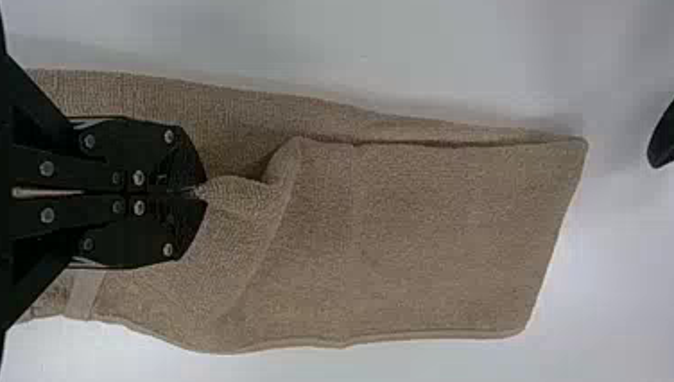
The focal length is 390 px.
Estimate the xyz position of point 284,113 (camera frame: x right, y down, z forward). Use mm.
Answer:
(-34, -50, 252)

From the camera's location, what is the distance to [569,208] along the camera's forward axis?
34.5 centimetres

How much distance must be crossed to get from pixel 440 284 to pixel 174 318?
20.3 centimetres

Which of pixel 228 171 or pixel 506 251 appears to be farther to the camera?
pixel 506 251

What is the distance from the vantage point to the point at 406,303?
1.049ft

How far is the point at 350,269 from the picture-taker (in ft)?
0.952

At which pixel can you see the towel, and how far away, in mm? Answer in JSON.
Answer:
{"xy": [436, 235], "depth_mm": 298}

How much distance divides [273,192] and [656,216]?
37.3 cm

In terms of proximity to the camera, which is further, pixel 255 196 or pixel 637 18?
pixel 637 18

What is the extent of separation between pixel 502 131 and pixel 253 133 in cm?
18.1

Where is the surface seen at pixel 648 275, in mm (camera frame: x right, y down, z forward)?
(324, 88, 402)

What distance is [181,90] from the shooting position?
0.773ft

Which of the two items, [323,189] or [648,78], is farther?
[648,78]

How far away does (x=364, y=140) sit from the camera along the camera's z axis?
0.876 ft

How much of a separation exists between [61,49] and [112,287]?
14.7 cm

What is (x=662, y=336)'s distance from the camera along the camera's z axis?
1.468 feet

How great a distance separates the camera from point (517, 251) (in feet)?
1.043

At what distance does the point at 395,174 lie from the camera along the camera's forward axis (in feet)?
0.893
